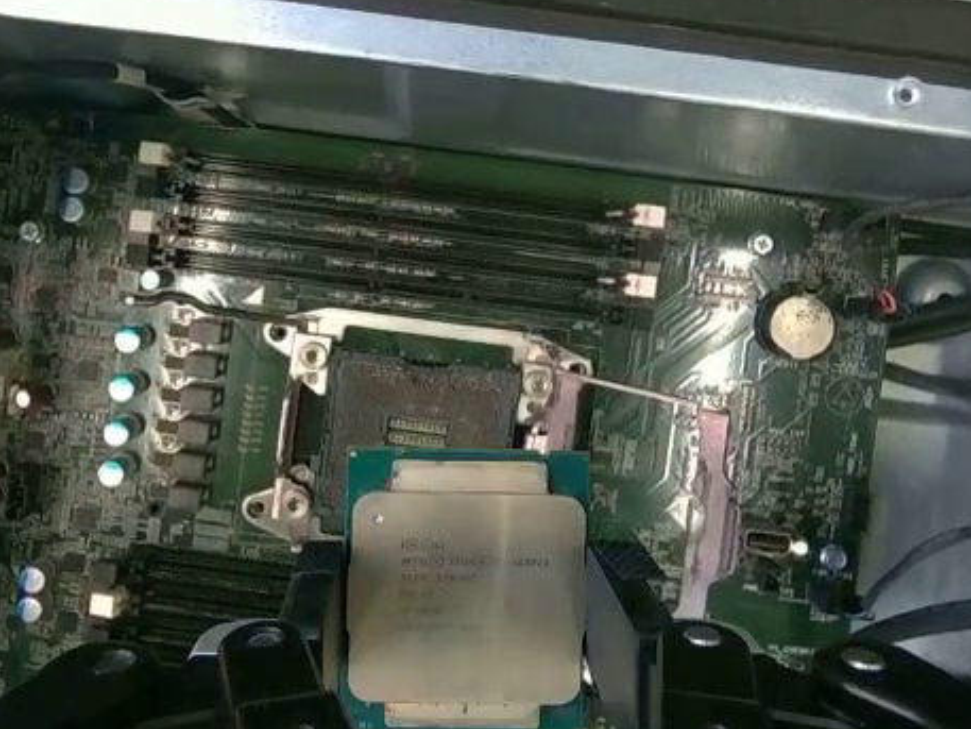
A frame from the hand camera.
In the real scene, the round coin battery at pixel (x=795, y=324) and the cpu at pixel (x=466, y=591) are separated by 16 centimetres, point to point.
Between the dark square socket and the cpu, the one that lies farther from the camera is the dark square socket.
